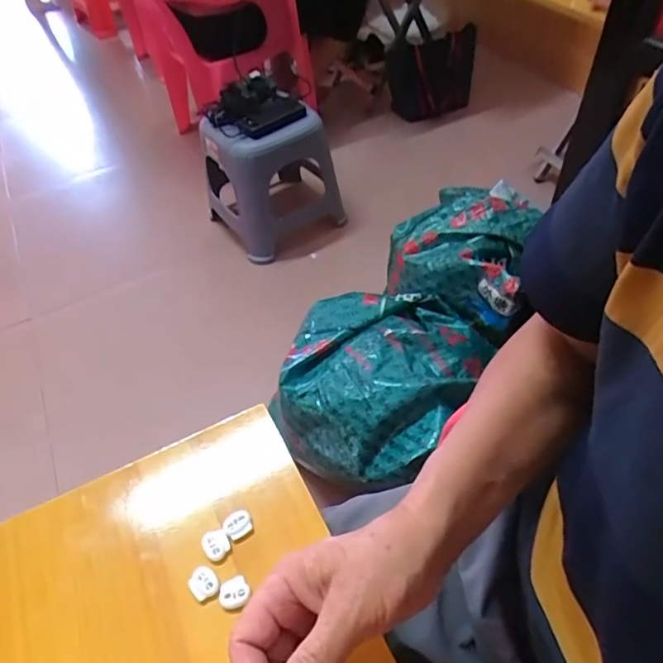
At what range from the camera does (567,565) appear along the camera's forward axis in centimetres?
34.9

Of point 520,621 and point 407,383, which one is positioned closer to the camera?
point 520,621

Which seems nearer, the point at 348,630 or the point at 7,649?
the point at 348,630

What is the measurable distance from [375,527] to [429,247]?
2.272ft

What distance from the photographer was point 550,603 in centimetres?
34.9

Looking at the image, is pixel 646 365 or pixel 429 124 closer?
pixel 646 365

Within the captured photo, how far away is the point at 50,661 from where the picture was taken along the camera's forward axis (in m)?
0.370

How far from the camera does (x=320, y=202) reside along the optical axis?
53.53 inches

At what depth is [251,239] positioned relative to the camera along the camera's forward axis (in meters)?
1.271

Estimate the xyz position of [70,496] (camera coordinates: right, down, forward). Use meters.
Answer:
(-0.219, 0.138, 0.436)

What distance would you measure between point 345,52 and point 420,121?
49.2 centimetres

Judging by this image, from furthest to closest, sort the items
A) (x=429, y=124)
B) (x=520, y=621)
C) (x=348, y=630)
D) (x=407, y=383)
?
(x=429, y=124) → (x=407, y=383) → (x=520, y=621) → (x=348, y=630)

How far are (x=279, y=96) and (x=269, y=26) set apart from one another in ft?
1.007

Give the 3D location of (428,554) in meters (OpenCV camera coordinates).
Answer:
(0.055, 0.126, 0.295)

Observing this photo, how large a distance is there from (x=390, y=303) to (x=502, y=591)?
0.517 meters

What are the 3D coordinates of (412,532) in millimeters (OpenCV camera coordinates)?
(46, 116, 300)

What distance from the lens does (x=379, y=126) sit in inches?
70.38

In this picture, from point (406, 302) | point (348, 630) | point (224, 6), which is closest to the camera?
point (348, 630)

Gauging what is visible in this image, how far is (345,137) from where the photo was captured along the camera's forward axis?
1.673 meters

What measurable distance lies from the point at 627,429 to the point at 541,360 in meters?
0.103

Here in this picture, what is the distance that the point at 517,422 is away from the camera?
367 millimetres

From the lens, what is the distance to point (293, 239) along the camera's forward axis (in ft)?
4.265

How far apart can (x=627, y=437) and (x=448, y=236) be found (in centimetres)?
66.8
